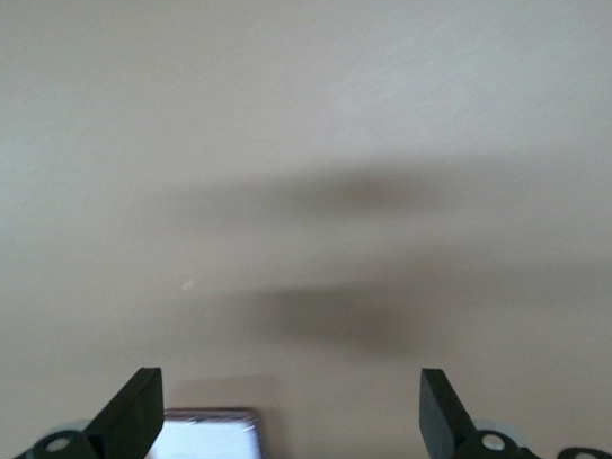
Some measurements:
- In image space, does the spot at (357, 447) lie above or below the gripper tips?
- below
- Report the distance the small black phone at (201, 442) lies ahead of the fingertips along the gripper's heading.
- 120mm
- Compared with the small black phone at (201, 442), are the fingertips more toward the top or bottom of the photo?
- top
